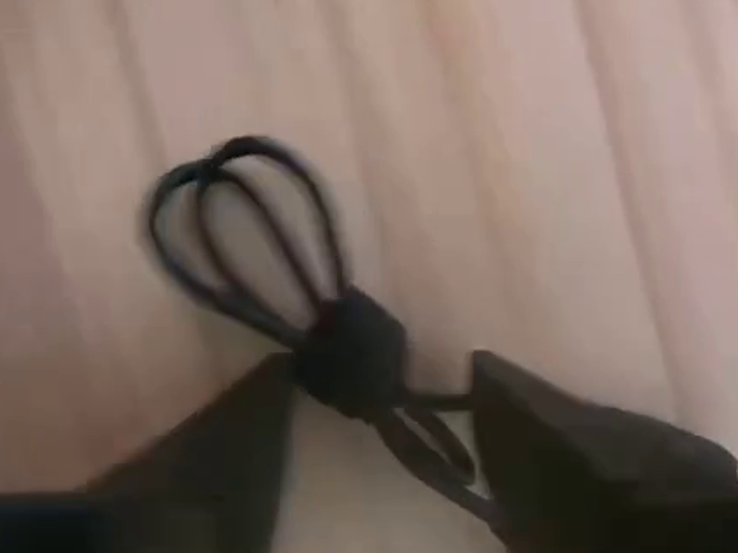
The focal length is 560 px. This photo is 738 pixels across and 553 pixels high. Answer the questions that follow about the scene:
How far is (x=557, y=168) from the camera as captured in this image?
0.117 meters

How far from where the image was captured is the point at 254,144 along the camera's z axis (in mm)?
102

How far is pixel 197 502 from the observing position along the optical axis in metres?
0.053

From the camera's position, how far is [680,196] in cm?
12.4

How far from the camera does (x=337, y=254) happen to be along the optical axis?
10.5 centimetres

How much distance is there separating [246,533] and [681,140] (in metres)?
0.117

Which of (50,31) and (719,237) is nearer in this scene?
(50,31)

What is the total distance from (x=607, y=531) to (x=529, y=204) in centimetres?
6.7

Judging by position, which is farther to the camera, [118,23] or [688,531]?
[118,23]

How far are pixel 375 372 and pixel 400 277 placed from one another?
20 mm

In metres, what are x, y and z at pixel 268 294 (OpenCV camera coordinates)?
(-0.018, 0.003, 0.101)

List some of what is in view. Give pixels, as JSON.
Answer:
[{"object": "coiled black USB cable", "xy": [334, 349]}]

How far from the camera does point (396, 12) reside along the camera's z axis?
0.358ft

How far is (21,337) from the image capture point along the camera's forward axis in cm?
9.3

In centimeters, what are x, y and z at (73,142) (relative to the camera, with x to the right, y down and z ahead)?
(-5.2, -2.4, 9.5)

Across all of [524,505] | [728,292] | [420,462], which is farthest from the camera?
[728,292]

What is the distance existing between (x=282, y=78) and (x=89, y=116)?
0.116 ft

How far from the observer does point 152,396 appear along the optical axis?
0.322 feet
